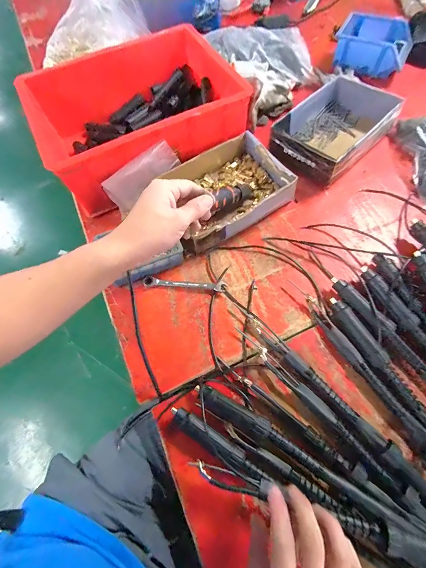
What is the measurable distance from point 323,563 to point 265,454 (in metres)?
0.129

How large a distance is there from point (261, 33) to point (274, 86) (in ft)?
0.816

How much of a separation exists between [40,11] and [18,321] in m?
1.450

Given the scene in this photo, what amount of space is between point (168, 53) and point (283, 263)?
1.875 feet

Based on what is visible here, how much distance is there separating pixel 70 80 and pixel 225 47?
0.405 m

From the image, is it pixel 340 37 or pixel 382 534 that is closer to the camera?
pixel 382 534

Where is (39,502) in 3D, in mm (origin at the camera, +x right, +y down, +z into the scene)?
(-263, 332, 427)

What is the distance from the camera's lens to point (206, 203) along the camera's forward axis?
0.380 m

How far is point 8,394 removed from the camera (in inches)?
51.61

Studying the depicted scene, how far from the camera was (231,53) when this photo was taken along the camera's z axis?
0.727 m

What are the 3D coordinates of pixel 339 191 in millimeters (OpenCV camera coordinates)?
(268, -196, 596)

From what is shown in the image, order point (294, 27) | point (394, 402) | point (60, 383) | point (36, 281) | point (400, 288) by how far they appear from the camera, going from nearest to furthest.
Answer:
point (36, 281), point (394, 402), point (400, 288), point (294, 27), point (60, 383)

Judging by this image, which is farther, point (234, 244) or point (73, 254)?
point (234, 244)

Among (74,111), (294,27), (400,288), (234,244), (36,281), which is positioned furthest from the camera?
(294,27)

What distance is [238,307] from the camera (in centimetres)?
49.7

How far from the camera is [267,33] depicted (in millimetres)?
784

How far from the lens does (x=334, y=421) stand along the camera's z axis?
0.400 meters

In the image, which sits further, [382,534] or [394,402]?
[394,402]

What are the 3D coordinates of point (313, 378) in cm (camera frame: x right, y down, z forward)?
(15.1, 14.1, 42.2)

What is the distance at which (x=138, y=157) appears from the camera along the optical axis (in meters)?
0.528

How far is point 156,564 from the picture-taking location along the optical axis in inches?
15.67

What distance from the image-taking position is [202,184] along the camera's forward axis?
616 mm

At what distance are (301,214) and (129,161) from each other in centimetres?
35.2
